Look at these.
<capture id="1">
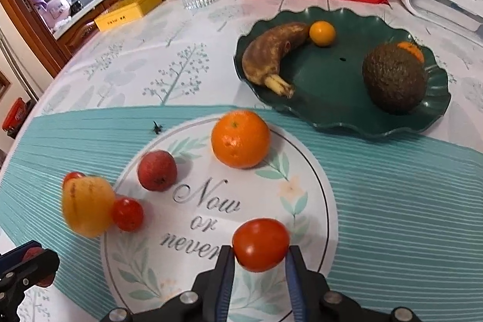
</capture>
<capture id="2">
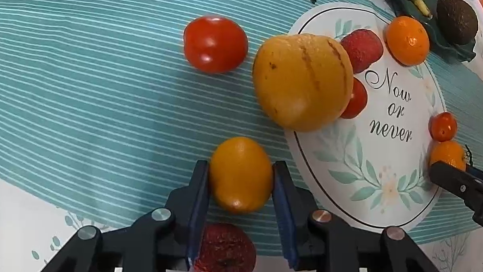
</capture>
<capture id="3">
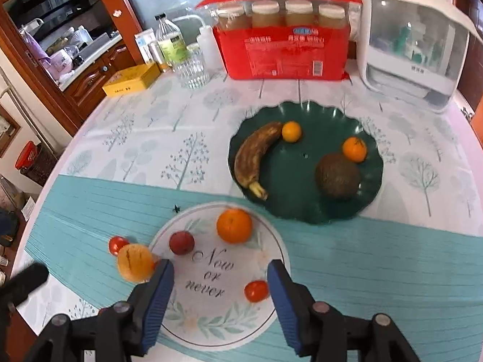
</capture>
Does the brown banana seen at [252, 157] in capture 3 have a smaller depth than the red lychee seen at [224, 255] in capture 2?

no

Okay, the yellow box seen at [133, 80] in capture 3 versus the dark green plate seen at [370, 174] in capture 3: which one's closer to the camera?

dark green plate

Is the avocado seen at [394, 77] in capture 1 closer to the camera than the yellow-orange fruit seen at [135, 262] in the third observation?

yes

